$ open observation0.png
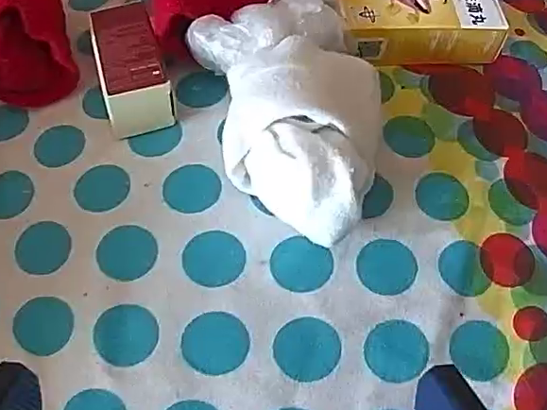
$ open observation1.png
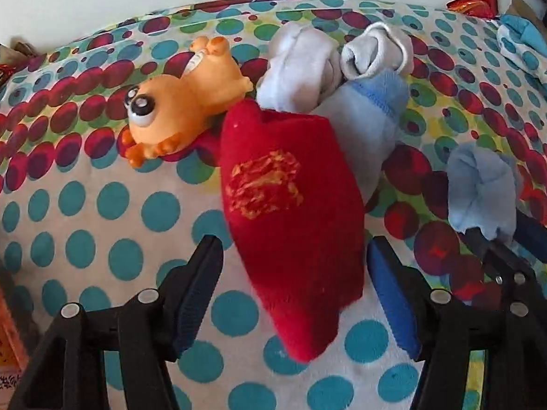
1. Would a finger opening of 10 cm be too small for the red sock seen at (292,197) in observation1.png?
No.
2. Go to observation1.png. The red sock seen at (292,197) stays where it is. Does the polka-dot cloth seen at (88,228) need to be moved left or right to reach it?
right
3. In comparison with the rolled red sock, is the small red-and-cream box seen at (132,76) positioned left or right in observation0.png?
right
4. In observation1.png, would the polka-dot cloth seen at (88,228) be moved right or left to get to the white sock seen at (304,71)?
right
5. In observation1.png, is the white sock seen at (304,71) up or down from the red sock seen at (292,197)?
up
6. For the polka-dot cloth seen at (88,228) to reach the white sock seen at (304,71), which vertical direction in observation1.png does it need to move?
up
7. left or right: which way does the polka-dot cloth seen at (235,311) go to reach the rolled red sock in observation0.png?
left
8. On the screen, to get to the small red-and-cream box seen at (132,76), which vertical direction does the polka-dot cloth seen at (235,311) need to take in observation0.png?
up
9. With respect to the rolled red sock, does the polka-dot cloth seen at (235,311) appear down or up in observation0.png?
down
